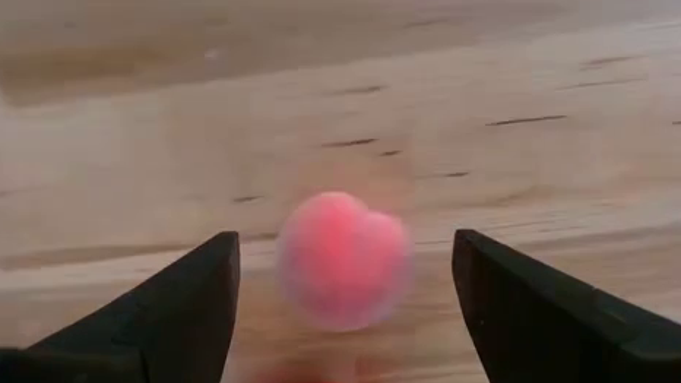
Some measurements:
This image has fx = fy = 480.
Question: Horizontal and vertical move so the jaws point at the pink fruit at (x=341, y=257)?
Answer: left: 0.1 centimetres, down: 1.1 centimetres

